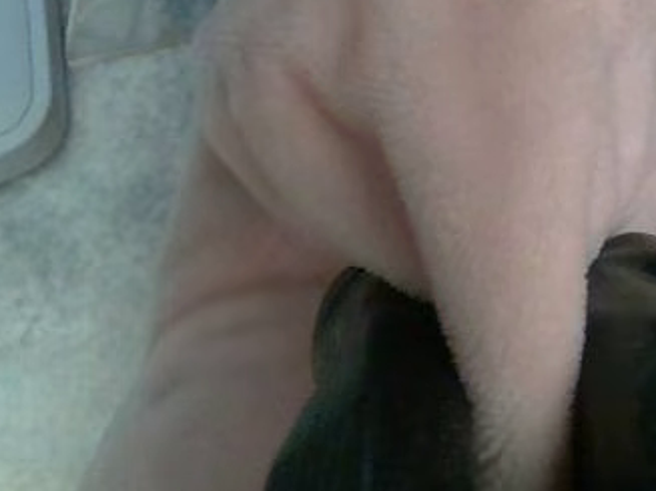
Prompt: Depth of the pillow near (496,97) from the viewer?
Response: 6.2 cm

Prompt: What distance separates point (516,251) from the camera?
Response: 6.0 cm

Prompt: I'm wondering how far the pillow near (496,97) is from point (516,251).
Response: 1.3 cm

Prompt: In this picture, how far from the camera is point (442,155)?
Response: 6.2 cm

